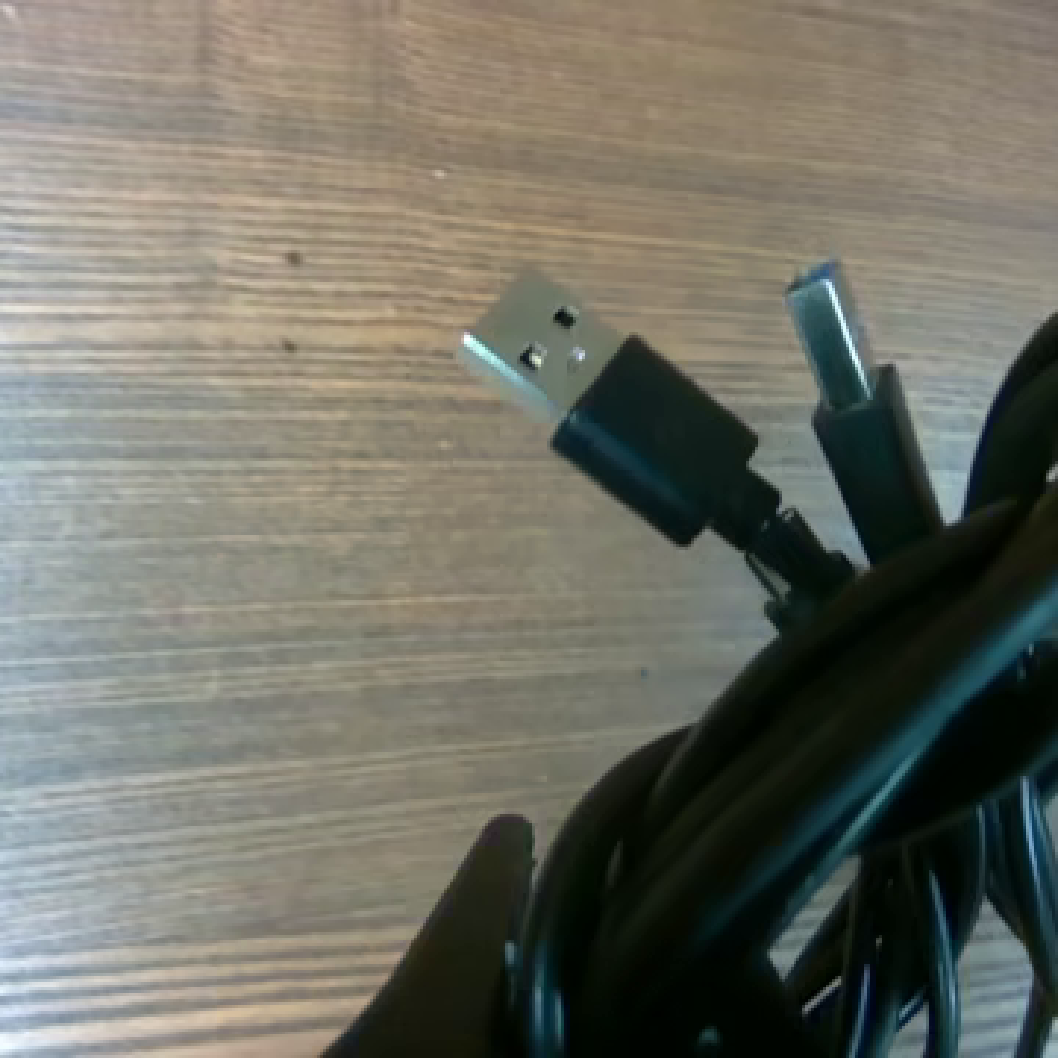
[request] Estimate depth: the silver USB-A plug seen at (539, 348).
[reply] That's 106 mm.
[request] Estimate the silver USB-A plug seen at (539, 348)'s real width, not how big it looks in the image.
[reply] Close to 13 mm.
